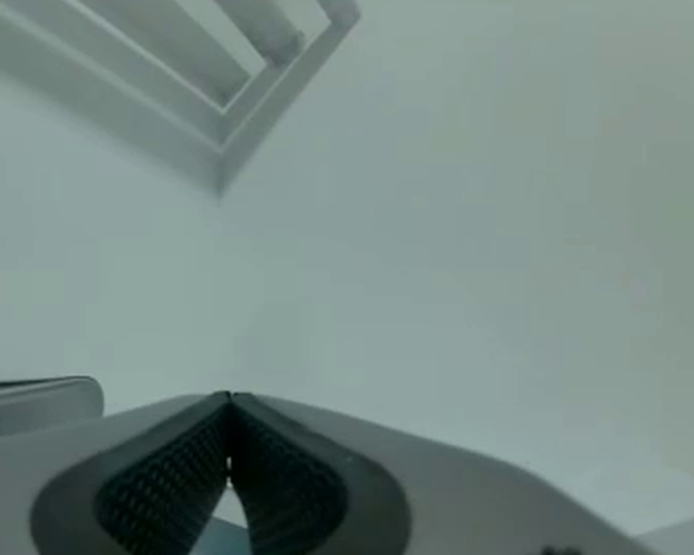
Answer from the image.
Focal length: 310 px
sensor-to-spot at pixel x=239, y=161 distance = 86.5 cm
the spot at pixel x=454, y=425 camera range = 52.6 cm
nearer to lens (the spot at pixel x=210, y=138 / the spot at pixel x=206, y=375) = the spot at pixel x=206, y=375
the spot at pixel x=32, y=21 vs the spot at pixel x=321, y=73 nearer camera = the spot at pixel x=32, y=21
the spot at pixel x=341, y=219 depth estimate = 69.7 cm
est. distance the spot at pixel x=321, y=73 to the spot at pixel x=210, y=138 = 38.4 cm
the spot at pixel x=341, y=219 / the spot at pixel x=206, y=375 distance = 48.1 cm
